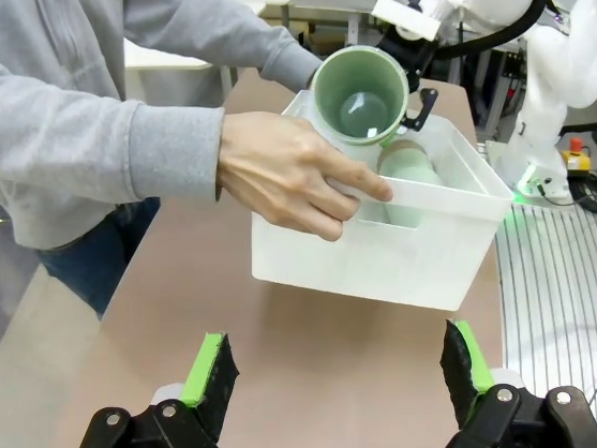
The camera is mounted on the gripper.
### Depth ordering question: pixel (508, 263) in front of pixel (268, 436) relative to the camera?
no

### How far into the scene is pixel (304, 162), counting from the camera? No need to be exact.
28 cm

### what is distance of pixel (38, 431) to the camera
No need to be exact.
113 cm

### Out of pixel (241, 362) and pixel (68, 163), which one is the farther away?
pixel (241, 362)

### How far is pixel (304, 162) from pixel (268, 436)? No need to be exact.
35 cm

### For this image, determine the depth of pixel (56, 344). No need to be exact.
139 cm

